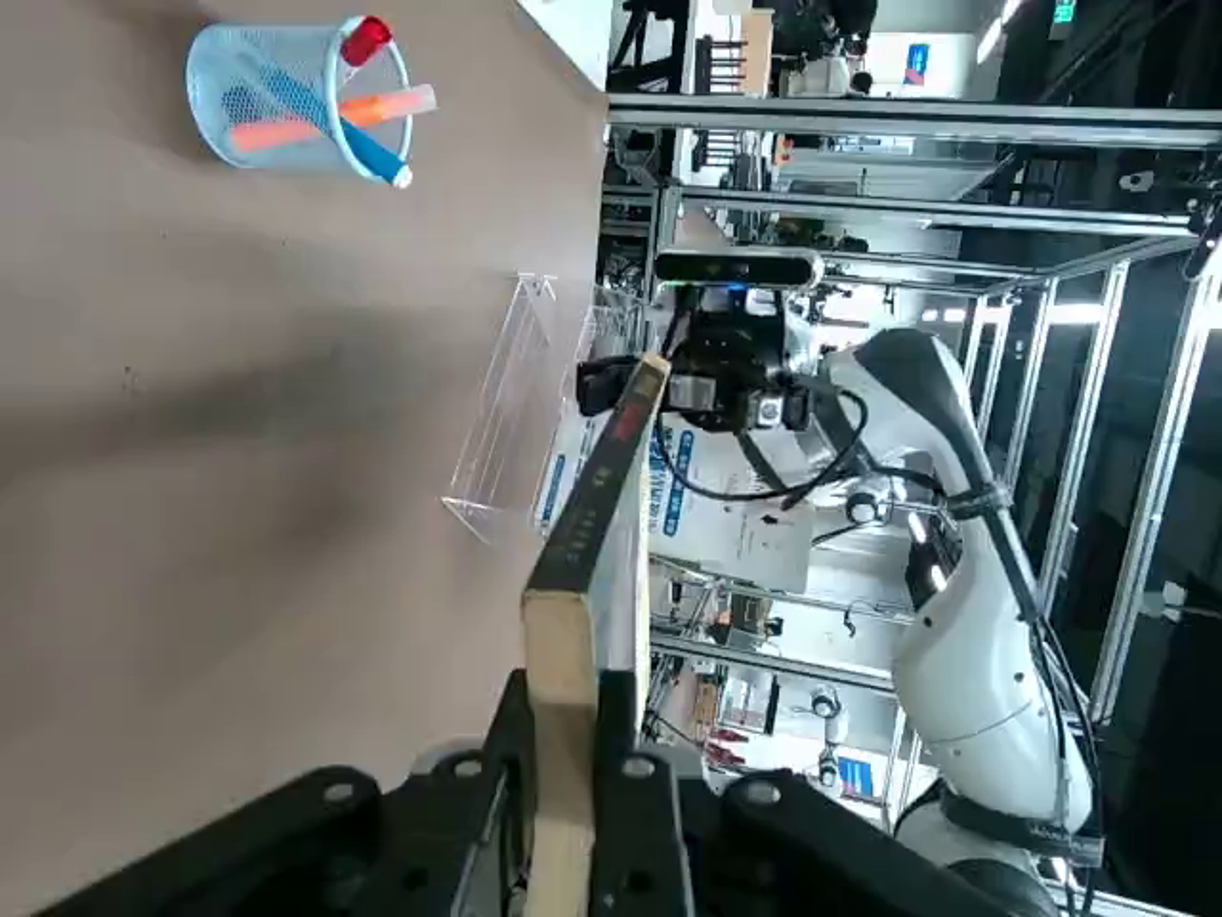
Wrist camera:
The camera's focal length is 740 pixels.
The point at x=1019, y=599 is 55.7 centimeters above the table.
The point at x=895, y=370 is 43.8 centimeters above the table.
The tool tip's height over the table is 33.6 centimeters.
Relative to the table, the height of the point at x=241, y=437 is 0.0 centimeters.
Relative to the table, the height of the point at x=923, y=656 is 49.5 centimeters.
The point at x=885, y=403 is 43.4 centimeters above the table.
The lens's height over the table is 37.3 centimeters.
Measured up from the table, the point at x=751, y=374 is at 33.4 centimeters.
